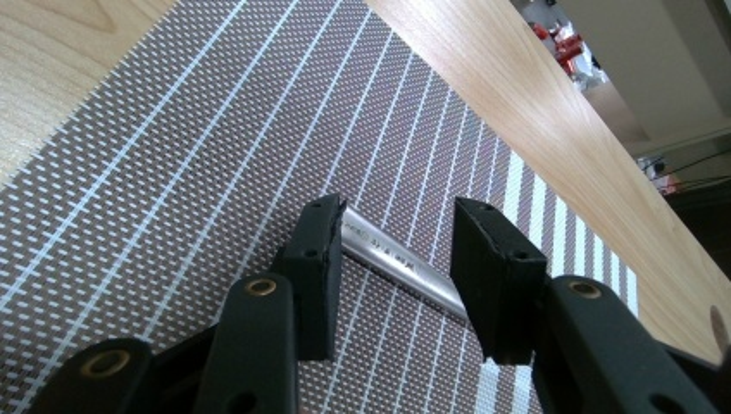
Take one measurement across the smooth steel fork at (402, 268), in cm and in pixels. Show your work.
Real size ≈ 1.2 cm
Edge pixels: (395, 280), (413, 254)
Size in pixels = √((413 − 395)² + (280 − 254)²) = 32 px
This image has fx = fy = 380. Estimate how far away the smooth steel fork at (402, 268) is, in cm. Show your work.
Distance = focal length × real size ÷ size in pixels = 380 × 1.2 ÷ 32 = 14.2 cm
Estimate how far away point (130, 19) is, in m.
0.100
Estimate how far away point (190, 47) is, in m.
0.108
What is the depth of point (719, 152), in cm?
149.4
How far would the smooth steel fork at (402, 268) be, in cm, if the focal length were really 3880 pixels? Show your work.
Distance = focal length × real size ÷ size in pixels = 3880 × 1.2 ÷ 32 = 145.5 cm
